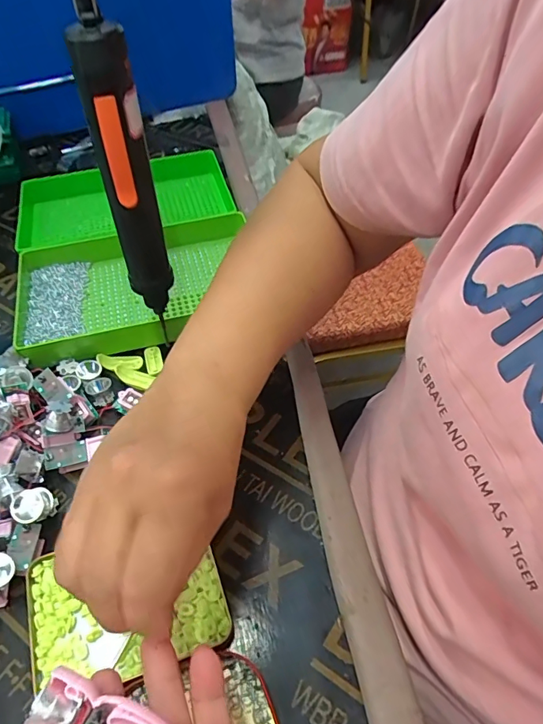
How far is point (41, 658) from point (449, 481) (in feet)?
0.895

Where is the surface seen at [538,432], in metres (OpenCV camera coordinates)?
(0.117, 0.032, 0.211)

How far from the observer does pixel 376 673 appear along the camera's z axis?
271mm

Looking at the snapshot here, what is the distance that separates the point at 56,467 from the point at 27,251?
25.8 centimetres

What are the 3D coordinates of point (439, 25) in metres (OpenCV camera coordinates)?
(0.090, -0.181, 0.277)

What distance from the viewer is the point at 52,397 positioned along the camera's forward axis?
1.225 feet

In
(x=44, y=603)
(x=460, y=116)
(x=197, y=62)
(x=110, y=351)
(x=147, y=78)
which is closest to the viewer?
(x=460, y=116)

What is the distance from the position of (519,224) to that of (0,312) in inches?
18.78

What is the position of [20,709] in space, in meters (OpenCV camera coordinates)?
(-0.155, 0.215, 0.258)

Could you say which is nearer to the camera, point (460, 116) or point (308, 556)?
point (460, 116)

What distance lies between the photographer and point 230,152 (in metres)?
0.679

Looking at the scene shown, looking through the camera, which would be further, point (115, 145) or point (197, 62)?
point (197, 62)

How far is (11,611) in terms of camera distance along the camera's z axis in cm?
29.8

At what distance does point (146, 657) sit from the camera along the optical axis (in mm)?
206

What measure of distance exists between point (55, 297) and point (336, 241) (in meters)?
0.294

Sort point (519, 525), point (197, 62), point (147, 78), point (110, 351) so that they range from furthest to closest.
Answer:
point (197, 62), point (147, 78), point (110, 351), point (519, 525)

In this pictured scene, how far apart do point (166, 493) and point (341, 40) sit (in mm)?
2869

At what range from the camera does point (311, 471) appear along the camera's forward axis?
1.186 ft

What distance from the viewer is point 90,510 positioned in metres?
0.199

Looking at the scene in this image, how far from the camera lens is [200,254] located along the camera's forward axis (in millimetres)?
531

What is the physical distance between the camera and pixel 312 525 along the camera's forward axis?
1.117 ft

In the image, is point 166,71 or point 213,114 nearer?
point 166,71

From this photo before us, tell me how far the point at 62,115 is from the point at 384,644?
30.56 inches
